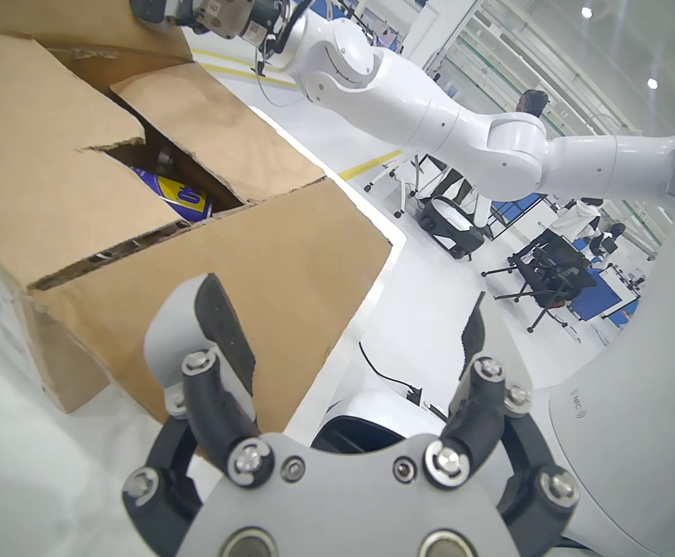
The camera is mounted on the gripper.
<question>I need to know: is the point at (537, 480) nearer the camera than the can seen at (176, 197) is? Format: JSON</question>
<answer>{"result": true}</answer>
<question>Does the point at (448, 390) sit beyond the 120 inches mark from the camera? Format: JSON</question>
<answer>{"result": false}</answer>
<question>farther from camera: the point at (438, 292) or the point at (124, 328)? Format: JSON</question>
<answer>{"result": "point at (438, 292)"}</answer>
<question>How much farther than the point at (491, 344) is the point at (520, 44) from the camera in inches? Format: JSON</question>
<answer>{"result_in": 172.8}</answer>
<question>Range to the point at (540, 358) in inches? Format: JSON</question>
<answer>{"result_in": 98.5}</answer>
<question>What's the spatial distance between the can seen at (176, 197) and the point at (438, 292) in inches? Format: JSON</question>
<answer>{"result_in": 86.1}</answer>
